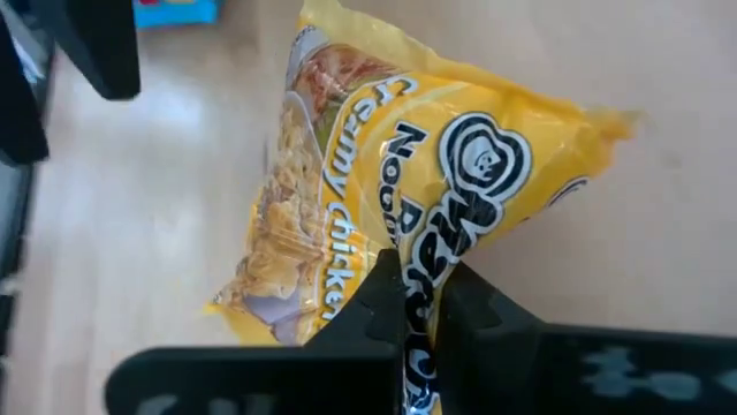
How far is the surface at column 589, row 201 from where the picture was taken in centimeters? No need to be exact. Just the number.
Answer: 13
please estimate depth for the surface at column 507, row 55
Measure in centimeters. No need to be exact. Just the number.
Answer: 16
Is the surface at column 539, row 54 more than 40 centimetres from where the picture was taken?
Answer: No.
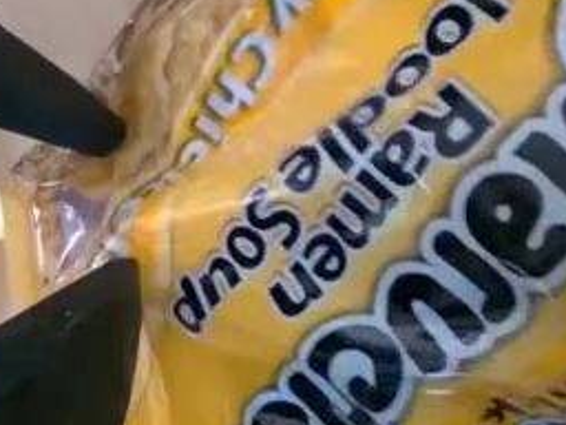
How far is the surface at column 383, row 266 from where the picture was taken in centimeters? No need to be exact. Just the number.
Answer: 9
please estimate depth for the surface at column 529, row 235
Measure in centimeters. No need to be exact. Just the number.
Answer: 8
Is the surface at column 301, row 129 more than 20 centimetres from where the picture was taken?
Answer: No.
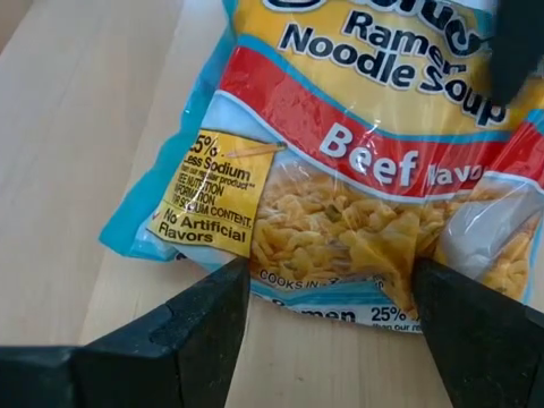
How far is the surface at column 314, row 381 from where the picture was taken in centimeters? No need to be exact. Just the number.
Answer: 11
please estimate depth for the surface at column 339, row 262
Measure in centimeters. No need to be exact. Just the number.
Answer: 10
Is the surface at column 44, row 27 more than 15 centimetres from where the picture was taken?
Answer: Yes.
